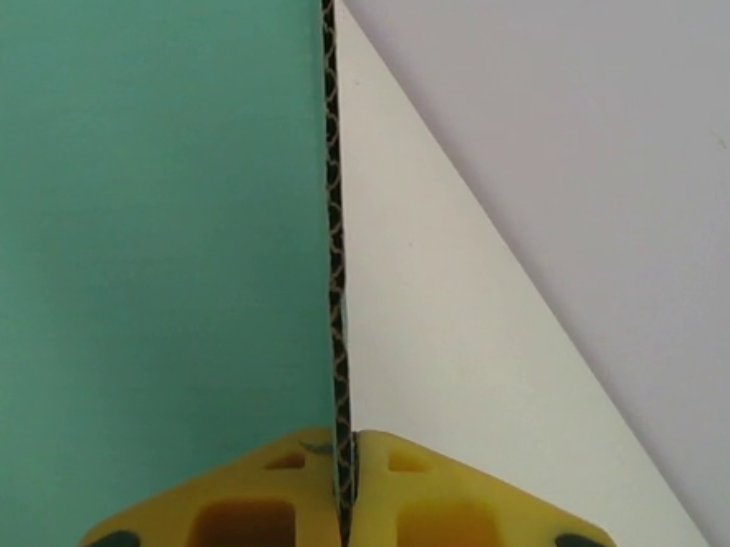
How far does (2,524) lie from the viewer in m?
0.107

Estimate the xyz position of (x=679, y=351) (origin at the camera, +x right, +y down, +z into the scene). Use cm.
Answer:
(23.5, 5.8, 49.0)

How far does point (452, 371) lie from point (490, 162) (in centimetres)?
17.9

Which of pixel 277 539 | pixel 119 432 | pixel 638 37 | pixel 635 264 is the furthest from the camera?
pixel 635 264

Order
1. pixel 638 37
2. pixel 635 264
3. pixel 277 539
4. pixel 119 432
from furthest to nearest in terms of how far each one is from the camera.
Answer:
pixel 635 264 > pixel 638 37 > pixel 119 432 > pixel 277 539

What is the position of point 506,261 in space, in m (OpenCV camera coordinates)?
(0.112, -0.010, 0.515)

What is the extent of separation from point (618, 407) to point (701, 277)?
5.49 inches

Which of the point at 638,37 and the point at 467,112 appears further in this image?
the point at 467,112

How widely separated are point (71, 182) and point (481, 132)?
1.401ft

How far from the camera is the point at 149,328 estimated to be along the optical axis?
10.7 cm

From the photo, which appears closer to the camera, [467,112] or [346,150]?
[346,150]

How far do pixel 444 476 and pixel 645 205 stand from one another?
0.426m

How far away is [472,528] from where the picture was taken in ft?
0.244

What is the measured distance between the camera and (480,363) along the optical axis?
17.36 inches

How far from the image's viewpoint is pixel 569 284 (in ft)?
1.692

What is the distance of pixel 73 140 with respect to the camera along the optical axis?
107mm

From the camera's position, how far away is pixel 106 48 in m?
0.107

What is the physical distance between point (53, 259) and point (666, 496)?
0.548 metres

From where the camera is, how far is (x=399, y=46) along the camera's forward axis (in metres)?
0.504

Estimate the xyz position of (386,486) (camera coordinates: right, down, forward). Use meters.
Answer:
(0.002, 0.024, 0.076)

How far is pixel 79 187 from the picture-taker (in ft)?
0.351

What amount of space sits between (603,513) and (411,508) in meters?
0.446

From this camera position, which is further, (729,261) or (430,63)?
(430,63)
